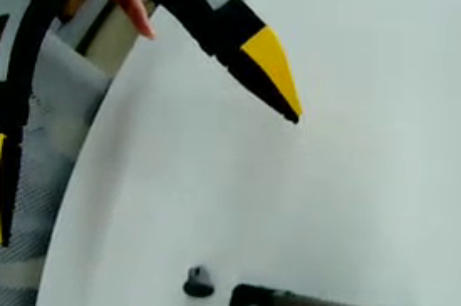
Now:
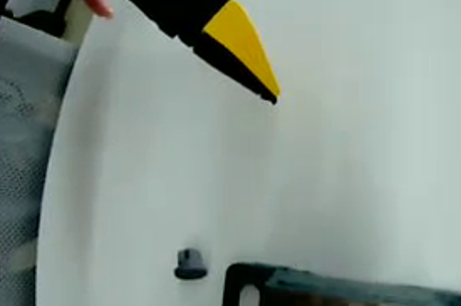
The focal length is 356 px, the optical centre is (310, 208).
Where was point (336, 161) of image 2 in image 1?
[340, 195]
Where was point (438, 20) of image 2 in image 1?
[435, 79]
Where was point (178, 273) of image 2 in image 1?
[187, 288]
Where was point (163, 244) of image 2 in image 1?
[172, 265]
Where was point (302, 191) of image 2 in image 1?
[308, 220]
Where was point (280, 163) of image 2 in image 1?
[290, 194]
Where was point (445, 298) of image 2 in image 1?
out of view
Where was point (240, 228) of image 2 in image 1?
[249, 250]
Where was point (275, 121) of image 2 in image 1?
[292, 151]
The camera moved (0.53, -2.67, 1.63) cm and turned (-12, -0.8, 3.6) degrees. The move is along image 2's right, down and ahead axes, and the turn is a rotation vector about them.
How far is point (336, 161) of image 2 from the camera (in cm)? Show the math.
Same point in image 1: (340, 195)
Lens distortion: small
With the camera's turn undone = (340, 195) rotated by (12, 0.8, -3.6) degrees = (343, 117)
Parallax in y = 117 − 161 = -44 px
Pixels from centre = 117 − 208 = -91 px
Depth = (focal length × move down − pixels from centre × move ahead) / parallax = (356 × (-2.67) − (-91) × 1.63) / (-44) = (-950.52 − (-148.33)) / (-44) = -802.19 / (-44) = 18.2 cm
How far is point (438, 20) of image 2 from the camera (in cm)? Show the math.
Same point in image 1: (435, 79)
Lens distortion: too large to triangulate
Depth ≈ 18.5 cm
